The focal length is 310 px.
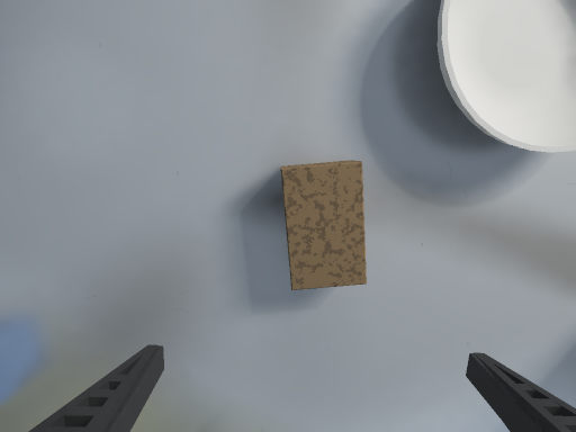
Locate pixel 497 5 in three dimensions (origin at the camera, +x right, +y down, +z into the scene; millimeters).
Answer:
(125, -126, 184)

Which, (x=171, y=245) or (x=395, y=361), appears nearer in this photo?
(x=171, y=245)

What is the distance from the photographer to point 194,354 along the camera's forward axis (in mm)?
232

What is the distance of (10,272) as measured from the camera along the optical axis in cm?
21.8

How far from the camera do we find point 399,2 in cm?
18.7

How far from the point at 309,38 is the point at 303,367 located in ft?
0.752

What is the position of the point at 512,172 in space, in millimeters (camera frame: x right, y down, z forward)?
(151, -29, 208)

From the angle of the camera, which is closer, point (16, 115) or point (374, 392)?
point (16, 115)

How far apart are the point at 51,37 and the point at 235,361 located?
24.7 centimetres

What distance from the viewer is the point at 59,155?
202 millimetres

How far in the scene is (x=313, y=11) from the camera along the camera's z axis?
0.614ft

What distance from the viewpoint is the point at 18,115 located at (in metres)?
0.197

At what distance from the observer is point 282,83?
0.195 metres

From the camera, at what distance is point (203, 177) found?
206 mm

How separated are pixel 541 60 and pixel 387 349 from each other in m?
0.217

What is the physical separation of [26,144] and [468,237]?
0.303 m
